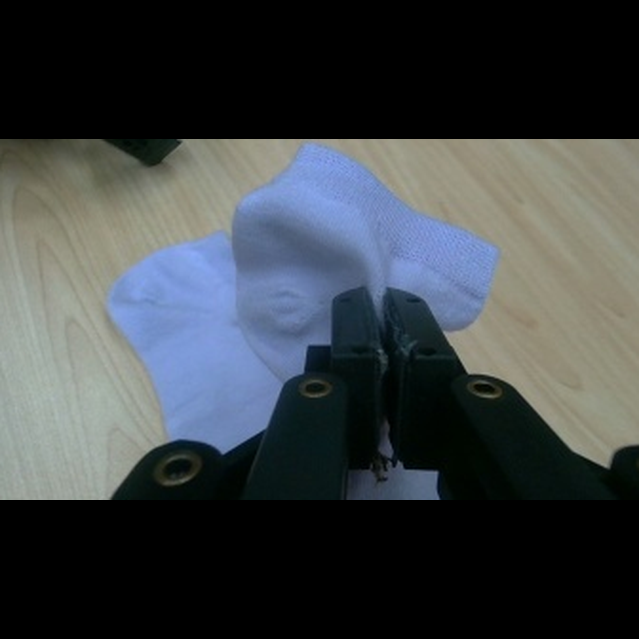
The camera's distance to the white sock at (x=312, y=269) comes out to 4.5 inches.
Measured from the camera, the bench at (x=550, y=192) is 11.5 inches away.
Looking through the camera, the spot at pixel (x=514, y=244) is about 10.5 inches away.
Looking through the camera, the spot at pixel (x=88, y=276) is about 8.5 inches away.
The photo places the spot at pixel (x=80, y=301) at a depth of 8.3 inches.
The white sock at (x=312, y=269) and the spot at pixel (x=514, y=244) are 8.1 inches apart.
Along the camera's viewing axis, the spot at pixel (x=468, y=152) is 11.6 inches out.
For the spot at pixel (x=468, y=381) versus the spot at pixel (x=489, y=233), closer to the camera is the spot at pixel (x=468, y=381).
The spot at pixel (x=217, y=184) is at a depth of 9.9 inches.
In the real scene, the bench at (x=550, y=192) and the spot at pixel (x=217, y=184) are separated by 9.2 inches, point to point.
